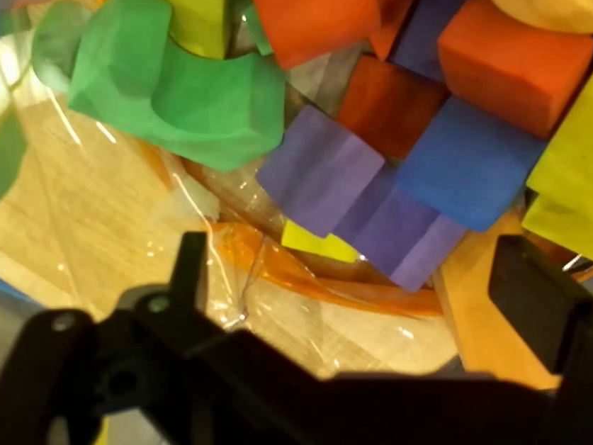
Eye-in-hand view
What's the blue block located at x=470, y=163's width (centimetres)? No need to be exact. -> 4 centimetres
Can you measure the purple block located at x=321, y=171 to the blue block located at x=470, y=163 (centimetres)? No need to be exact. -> 5 centimetres
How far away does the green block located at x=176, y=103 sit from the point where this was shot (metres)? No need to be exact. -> 0.20 metres
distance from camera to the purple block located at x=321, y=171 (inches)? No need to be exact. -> 7 inches
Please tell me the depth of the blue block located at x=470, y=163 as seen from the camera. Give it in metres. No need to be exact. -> 0.18 metres
